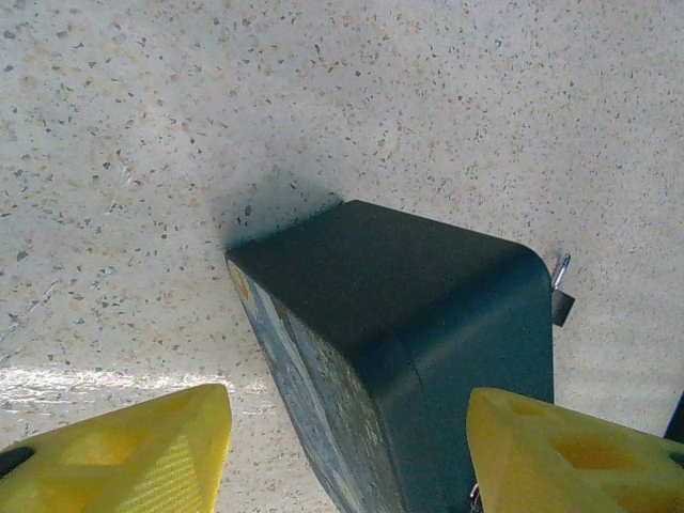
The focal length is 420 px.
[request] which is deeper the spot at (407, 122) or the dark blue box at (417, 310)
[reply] the spot at (407, 122)
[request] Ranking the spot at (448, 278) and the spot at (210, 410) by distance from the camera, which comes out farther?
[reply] the spot at (448, 278)
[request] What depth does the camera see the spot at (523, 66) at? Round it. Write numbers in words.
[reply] eleven inches
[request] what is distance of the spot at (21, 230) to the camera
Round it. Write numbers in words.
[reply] six inches
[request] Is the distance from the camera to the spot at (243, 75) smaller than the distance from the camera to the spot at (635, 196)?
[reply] yep
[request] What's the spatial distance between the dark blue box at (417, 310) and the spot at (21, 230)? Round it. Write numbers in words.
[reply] six inches
